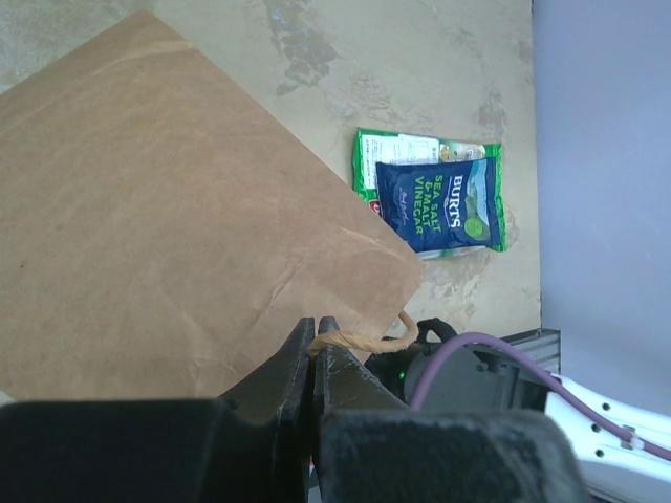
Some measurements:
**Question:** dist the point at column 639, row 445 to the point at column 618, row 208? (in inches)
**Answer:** 23.0

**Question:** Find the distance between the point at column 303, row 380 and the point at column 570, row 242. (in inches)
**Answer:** 34.3

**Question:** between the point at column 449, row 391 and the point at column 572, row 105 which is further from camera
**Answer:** point at column 572, row 105

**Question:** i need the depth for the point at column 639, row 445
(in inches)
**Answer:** 11.6

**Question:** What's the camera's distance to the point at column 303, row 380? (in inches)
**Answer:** 3.4

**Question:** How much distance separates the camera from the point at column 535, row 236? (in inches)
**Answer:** 32.3

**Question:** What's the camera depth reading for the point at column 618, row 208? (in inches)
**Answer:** 29.3

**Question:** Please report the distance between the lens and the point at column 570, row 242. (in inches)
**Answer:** 32.2

